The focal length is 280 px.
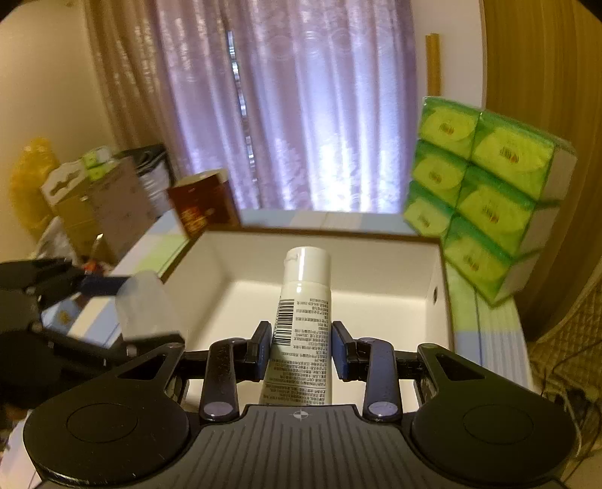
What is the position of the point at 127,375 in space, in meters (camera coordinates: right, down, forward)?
(-0.051, 0.034, 0.067)

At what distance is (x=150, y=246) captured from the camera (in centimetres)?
59.9

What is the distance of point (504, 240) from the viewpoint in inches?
12.00

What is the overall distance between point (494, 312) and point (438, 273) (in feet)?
0.485

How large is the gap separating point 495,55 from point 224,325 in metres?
0.643

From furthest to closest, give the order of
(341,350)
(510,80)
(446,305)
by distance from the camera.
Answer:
(510,80) → (446,305) → (341,350)

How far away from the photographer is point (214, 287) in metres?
0.451

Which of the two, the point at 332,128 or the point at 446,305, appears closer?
the point at 446,305

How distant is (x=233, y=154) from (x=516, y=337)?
147.2 cm

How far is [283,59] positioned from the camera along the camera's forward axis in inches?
41.98

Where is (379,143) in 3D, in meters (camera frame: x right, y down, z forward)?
(0.373, -0.550, 1.214)

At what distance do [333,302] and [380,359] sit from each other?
1.088 ft

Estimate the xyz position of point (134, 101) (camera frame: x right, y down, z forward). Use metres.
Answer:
(-1.034, -0.988, 1.323)

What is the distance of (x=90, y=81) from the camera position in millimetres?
1191

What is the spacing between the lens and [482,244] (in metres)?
0.345

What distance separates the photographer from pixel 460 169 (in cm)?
36.3

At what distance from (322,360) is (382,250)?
25.1 cm

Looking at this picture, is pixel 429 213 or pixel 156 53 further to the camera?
pixel 156 53

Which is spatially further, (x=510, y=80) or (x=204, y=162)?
(x=204, y=162)

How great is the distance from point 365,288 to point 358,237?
9.4cm

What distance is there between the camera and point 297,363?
0.121 m

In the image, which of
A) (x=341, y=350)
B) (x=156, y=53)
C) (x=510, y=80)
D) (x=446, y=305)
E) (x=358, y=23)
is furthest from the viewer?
(x=156, y=53)

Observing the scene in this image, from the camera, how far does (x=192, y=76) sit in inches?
45.45
